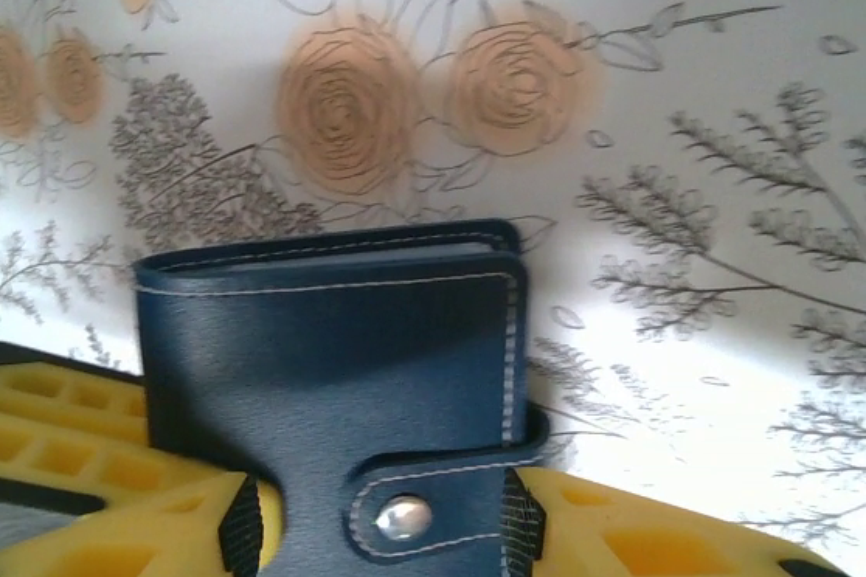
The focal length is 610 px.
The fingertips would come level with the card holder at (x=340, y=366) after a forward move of 2.4cm.
